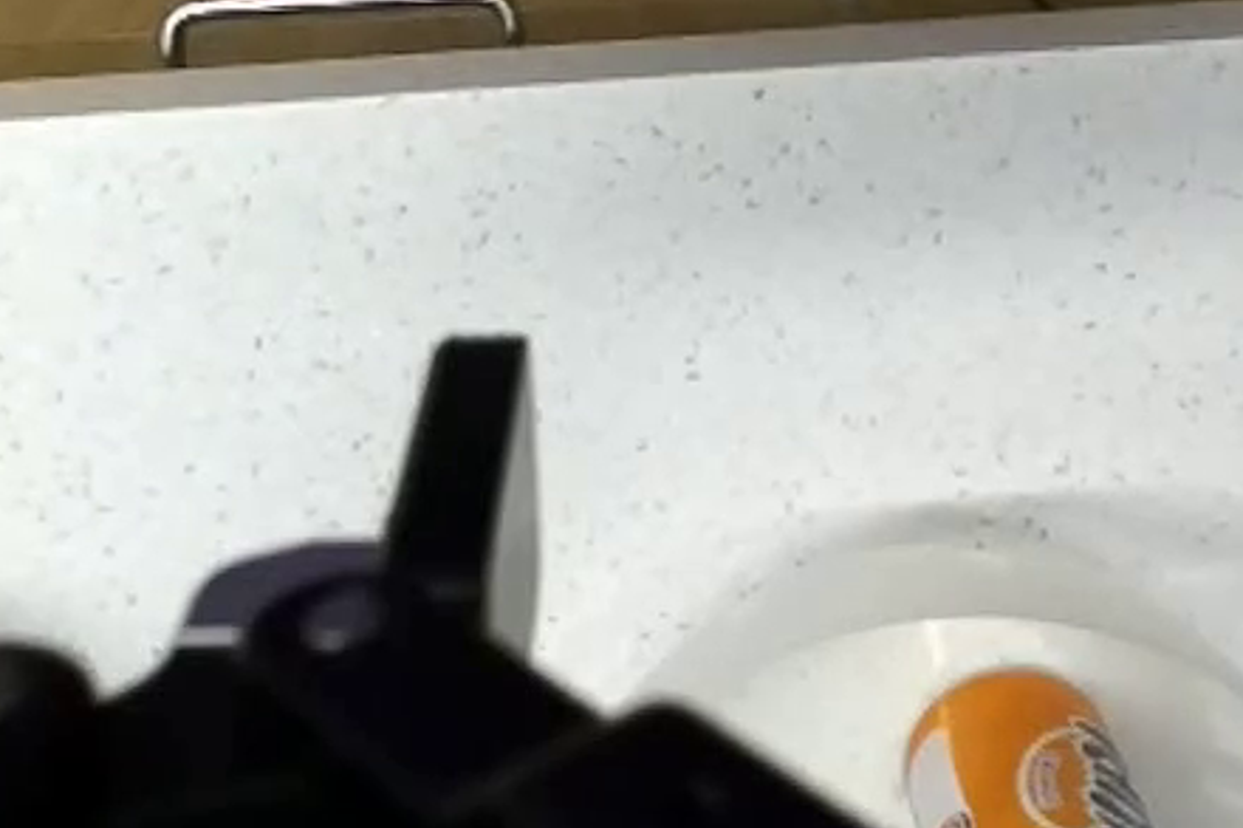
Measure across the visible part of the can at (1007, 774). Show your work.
Actual size ≈ 5.6 cm
Edges: (908, 802), (1118, 745)
Size in pixels = √((1118 - 908)² + (802 - 745)²) = 218 px
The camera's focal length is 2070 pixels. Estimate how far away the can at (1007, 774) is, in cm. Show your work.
Distance from the camera = focal length × actual size / size in pixels = 2070 × 5.6 / 218 = 53.2 cm
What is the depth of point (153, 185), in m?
0.50
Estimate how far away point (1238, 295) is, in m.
0.52
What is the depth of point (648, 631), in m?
0.55
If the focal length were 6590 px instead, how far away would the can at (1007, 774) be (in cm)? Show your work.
Distance from the camera = focal length × actual size / size in pixels = 6590 × 5.6 / 218 = 169.3 cm
